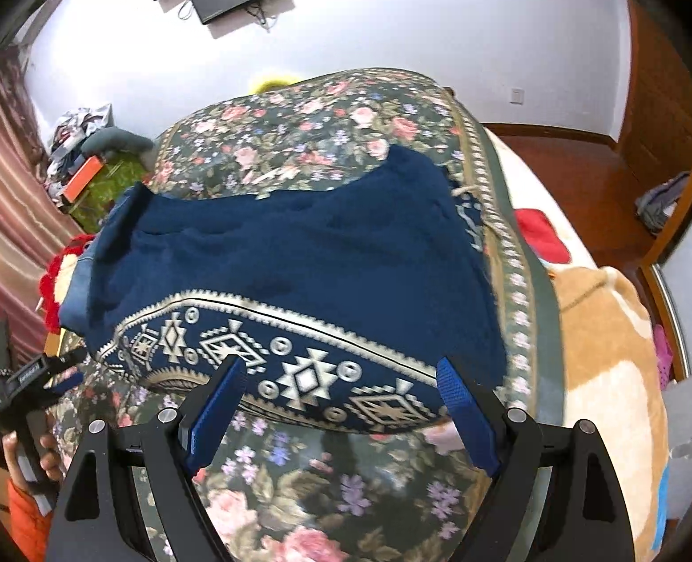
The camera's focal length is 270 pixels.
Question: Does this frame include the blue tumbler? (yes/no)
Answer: No

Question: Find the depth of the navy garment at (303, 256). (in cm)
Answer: 19.2 centimeters from the camera.

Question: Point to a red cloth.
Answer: (541, 234)

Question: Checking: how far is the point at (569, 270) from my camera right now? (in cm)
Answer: Estimated at 19.3 centimeters.

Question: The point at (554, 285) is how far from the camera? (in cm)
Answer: I'd estimate 19.4 centimeters.

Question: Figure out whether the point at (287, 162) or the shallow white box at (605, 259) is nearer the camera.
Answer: I can't find the shallow white box in this picture.

